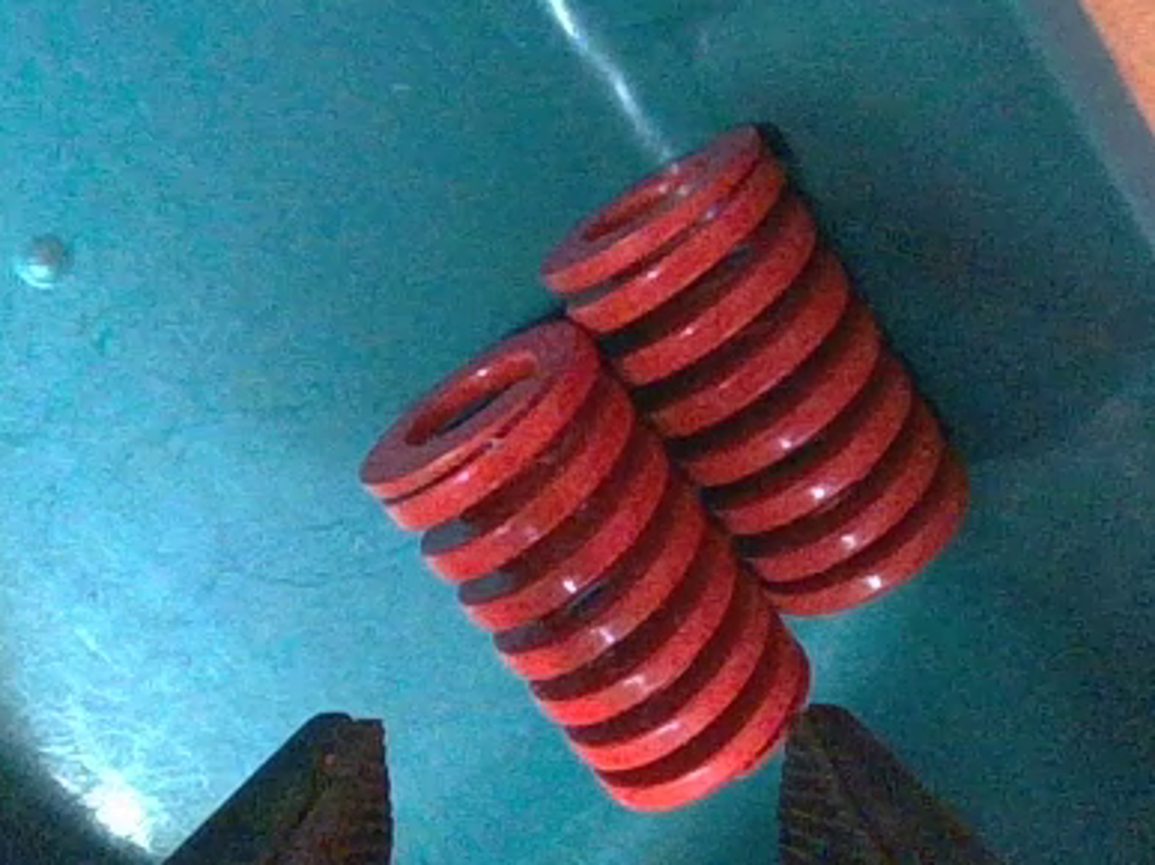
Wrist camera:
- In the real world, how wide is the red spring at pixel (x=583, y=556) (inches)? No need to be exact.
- 1 in
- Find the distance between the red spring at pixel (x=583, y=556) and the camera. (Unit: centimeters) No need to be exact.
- 12 cm
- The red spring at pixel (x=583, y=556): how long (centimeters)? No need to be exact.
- 6 cm
